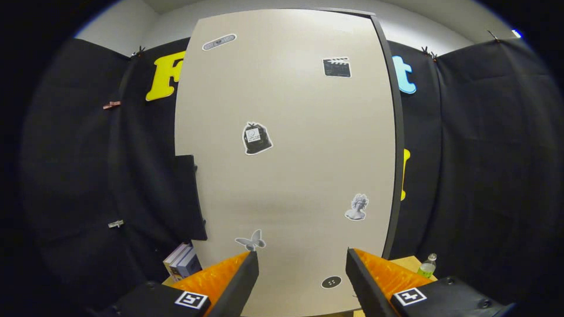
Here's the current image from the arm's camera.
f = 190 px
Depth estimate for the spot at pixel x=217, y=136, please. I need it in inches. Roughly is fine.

It's 10 in away.

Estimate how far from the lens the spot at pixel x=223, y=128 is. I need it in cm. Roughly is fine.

26 cm or so.

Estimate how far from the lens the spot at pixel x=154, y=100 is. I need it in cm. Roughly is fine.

74 cm from the camera.

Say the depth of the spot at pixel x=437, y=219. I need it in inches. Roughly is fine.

Looks like 30 in.

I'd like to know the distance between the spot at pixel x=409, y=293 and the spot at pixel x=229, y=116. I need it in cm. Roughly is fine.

Straight line: 28 cm.

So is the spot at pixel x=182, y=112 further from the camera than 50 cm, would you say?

nope

